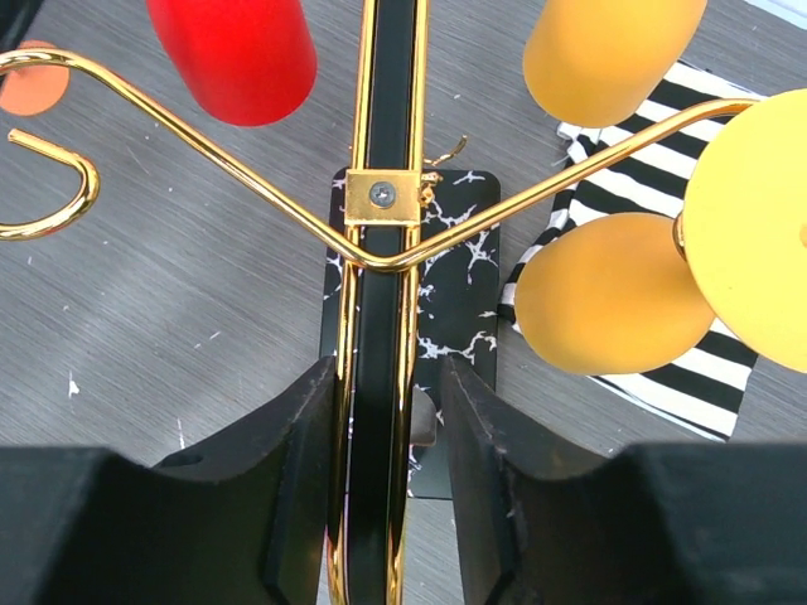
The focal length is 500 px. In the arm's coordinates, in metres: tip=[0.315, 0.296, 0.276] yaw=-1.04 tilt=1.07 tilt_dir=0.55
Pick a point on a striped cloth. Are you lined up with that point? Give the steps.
Striped cloth: pixel (696, 391)
Spot straight below the gripper: (389, 367)
Offset right in the image ~ 0.229 m
Offset up in the image ~ 0.000 m
Image right, in the arm's axes = (cos(yaw), sin(yaw)) = (cos(-1.04), sin(-1.04)) = (0.506, -0.862)
Image up, in the arm's axes = (-sin(yaw), cos(yaw)) = (0.862, 0.506)
Move = offset right * image right + offset up * image up = 0.229 * (0.506, -0.862) + 0.000 * (0.862, 0.506) = (0.116, -0.197) m
Target = tip + move = (0.315, 0.296) + (0.116, -0.197) = (0.431, 0.099) m
Distance to move = sqrt(0.116**2 + (-0.197)**2) = 0.229 m
Lined up (within 0.02 m)? 0.229 >= 0.02, so no
